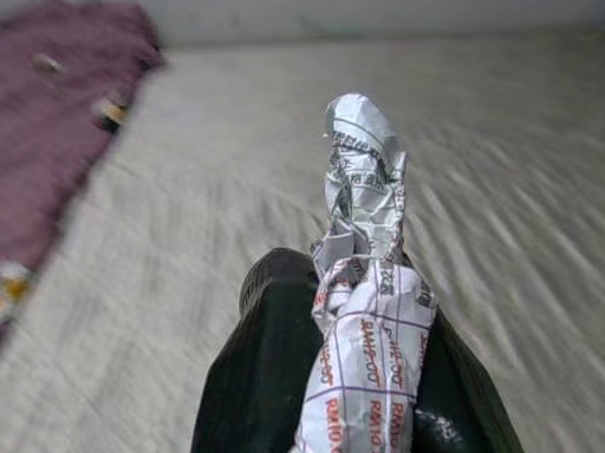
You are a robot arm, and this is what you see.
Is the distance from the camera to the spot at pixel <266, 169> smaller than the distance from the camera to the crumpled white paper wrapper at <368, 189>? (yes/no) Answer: No.
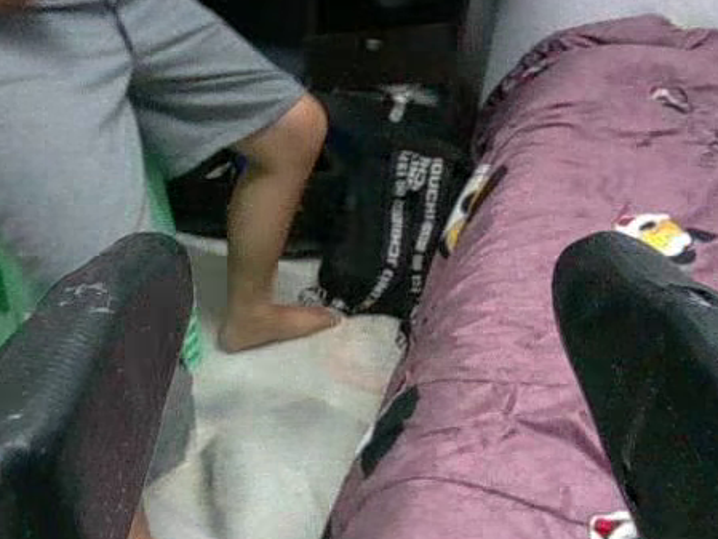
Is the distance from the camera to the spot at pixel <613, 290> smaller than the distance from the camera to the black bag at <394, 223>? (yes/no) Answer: Yes.
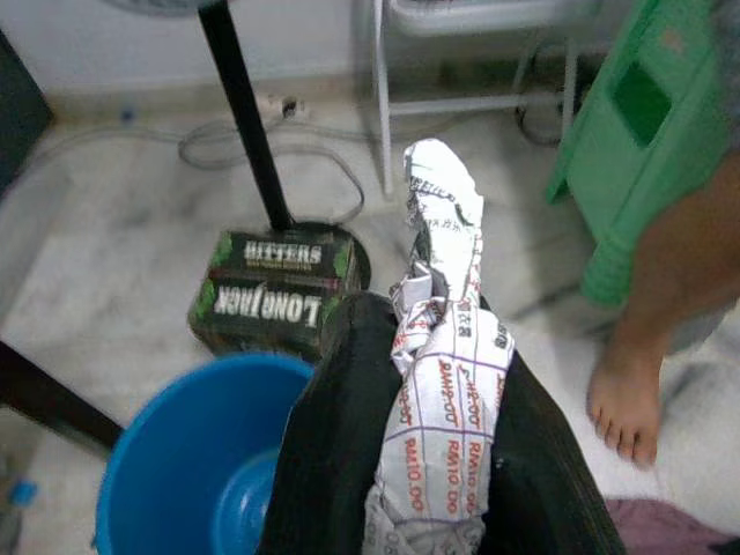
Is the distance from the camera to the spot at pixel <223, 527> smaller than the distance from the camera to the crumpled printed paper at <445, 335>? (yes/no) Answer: No.
